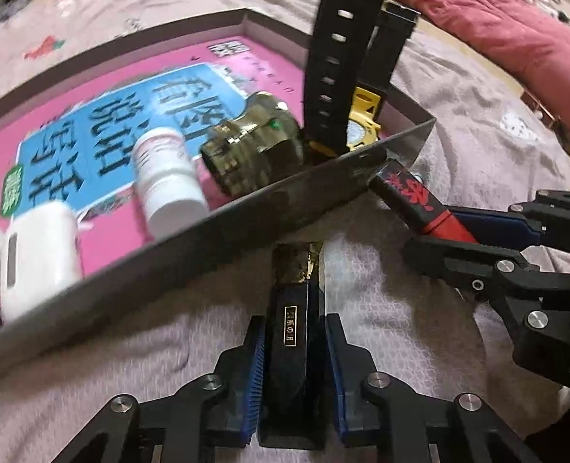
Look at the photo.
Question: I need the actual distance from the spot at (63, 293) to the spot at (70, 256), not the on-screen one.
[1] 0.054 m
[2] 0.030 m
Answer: 2

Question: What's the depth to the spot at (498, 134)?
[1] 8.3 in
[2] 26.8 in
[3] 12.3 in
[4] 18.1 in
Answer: 1

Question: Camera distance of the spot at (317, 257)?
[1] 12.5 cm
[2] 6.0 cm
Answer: 1

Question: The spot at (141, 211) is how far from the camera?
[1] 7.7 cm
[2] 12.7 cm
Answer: 2

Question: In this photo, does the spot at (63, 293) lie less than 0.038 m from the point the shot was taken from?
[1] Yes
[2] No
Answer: 2

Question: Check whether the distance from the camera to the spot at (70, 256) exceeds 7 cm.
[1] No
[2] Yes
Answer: 2

